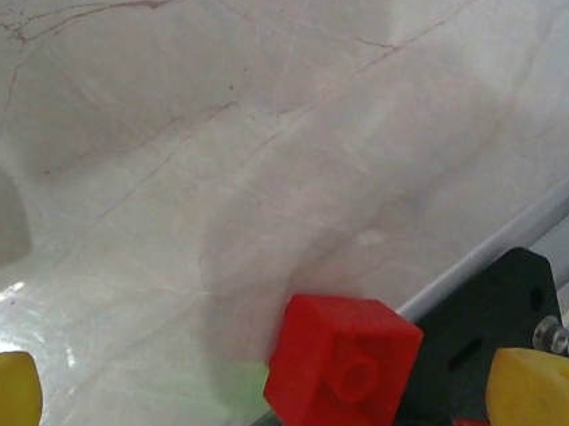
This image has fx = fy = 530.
Input: gap between jaw tips and the red lego (cm)? No need to be exact.
Output: 4 cm.
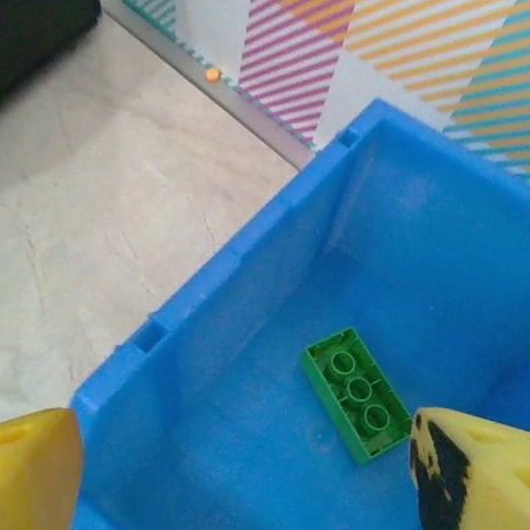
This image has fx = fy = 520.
Input: gap between jaw tips and the green brick (cm)? No need to be exact.
Output: 20 cm.
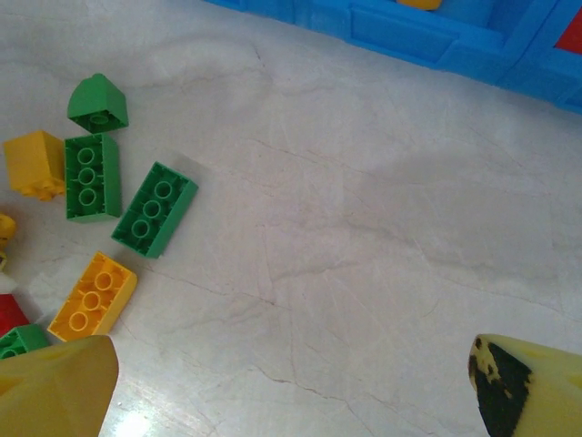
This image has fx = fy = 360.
Input: gap between jaw tips and the chunky green brick near (97, 108) (cm)? No need to be exact.
Output: 25 cm.
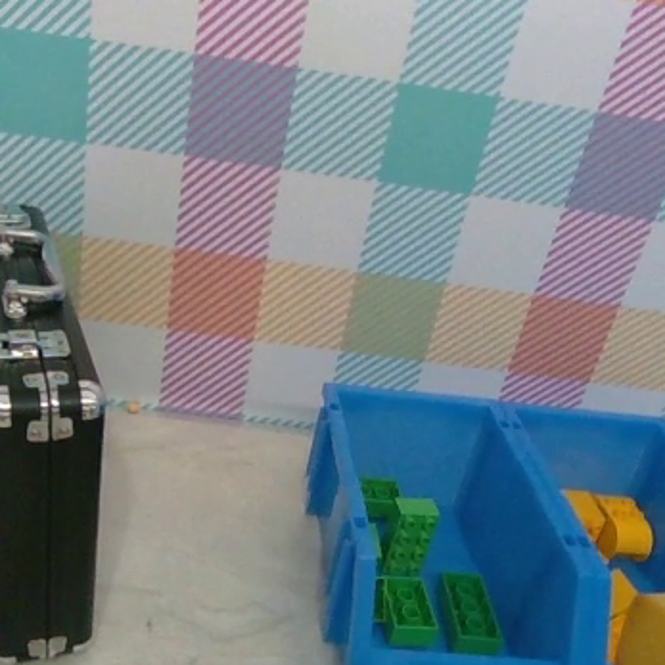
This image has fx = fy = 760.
Input: gap between jaw tips and the black case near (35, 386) (cm)? No need to be exact.
Output: 31 cm.
